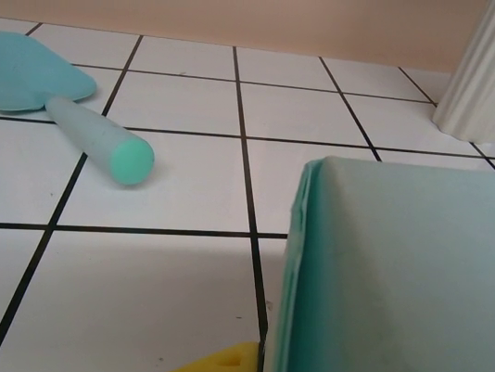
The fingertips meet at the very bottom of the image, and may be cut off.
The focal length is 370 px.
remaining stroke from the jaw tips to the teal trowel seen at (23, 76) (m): 0.21
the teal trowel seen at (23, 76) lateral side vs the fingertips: left
